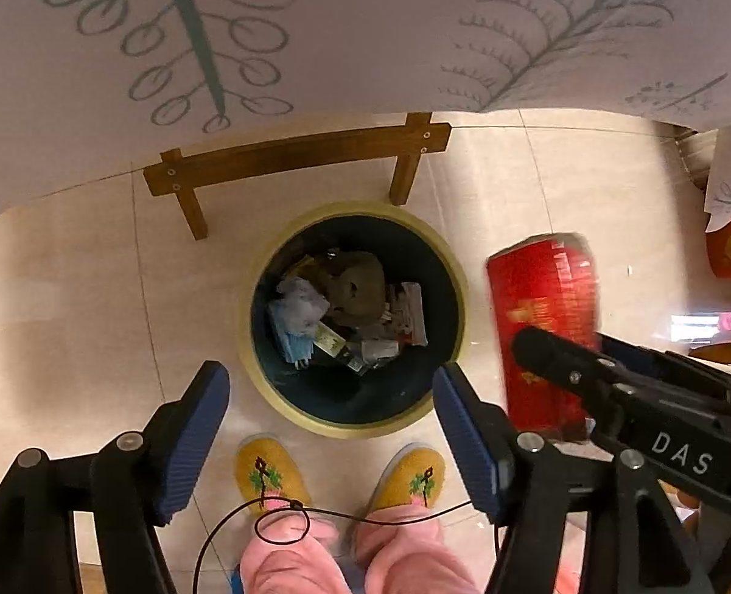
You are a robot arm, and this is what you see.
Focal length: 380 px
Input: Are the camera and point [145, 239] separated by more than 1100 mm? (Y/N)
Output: N
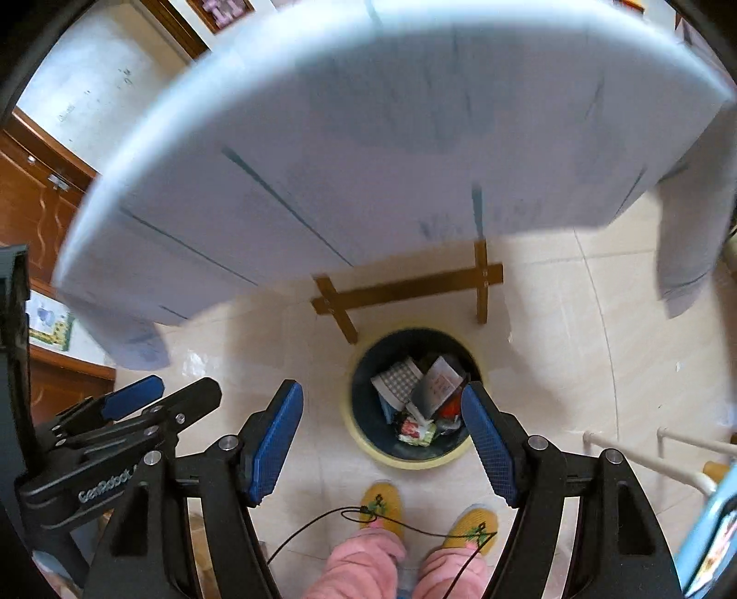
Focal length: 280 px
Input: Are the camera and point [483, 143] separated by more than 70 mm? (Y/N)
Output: Y
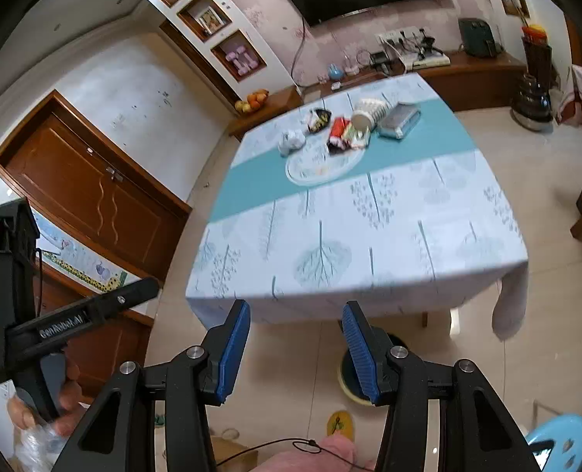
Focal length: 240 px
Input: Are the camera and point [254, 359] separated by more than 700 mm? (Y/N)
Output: Y
